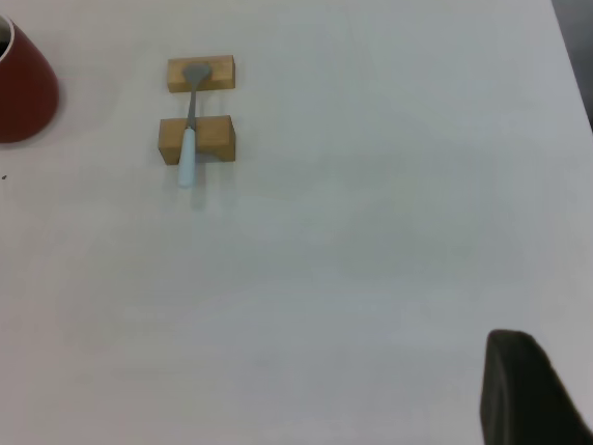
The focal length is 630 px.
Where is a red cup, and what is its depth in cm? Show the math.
Pixel: (26, 91)
Edges: (25, 35), (25, 138)
Size in pixels = 138 - 35 = 103 px
Physical size ~ 9.5 cm
Distance = focal length * physical size / size in pixels = 630 * 9.5 / 103 = 58.1 cm
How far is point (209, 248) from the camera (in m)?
0.545
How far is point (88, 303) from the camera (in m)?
0.523
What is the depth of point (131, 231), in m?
0.553
